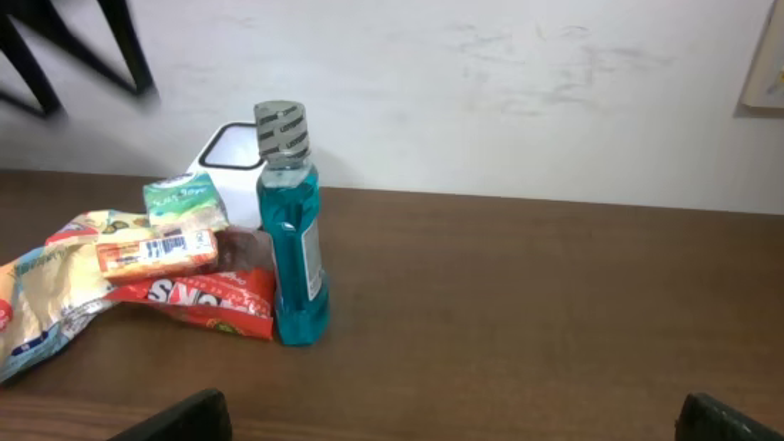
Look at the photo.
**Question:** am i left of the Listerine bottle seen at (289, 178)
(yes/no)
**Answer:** No

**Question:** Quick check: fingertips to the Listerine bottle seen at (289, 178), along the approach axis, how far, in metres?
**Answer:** 0.220 m

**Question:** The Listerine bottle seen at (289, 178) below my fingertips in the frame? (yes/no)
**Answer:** No

